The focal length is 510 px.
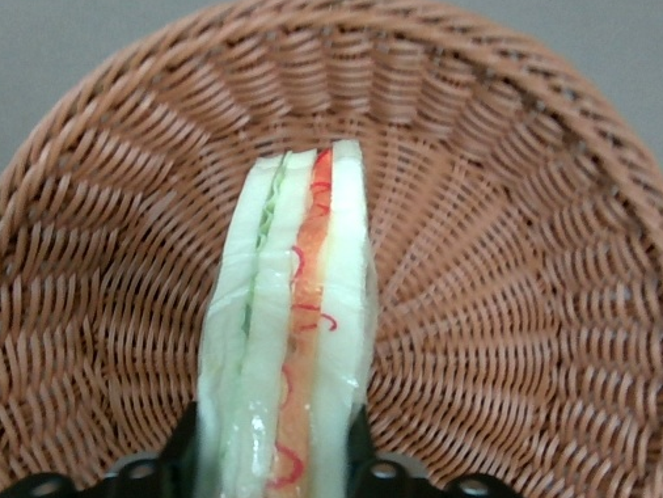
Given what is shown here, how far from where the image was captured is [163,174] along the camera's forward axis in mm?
225

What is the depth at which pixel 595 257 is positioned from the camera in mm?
217

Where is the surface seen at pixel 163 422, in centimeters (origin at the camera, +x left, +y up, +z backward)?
(8.0, -8.2, -23.6)

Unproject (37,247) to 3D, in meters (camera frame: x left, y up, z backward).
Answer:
(0.118, 0.001, -0.199)

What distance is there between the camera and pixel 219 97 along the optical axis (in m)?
0.208

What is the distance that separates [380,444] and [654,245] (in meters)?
0.146

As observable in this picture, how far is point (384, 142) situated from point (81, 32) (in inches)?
5.88

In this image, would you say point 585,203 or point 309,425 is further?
point 585,203

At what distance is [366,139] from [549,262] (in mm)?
102

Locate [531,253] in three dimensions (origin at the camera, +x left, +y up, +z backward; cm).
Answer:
(-9.2, -0.2, -23.7)

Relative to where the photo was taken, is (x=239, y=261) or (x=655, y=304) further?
(x=655, y=304)

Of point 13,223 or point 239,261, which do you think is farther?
point 13,223

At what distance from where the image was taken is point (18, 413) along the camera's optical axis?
20.3 centimetres

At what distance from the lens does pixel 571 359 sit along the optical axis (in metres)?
0.237

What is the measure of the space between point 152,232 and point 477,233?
0.149 metres

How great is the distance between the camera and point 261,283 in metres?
0.155

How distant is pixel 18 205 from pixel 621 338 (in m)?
0.246

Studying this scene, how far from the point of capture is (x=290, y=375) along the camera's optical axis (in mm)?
143

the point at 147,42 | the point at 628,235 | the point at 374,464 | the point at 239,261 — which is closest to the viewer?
the point at 374,464

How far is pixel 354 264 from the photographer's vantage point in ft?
0.520

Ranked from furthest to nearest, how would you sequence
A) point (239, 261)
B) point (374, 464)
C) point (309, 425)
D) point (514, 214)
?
point (514, 214), point (239, 261), point (309, 425), point (374, 464)

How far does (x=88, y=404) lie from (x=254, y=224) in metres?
0.134

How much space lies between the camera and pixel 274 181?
0.180 m
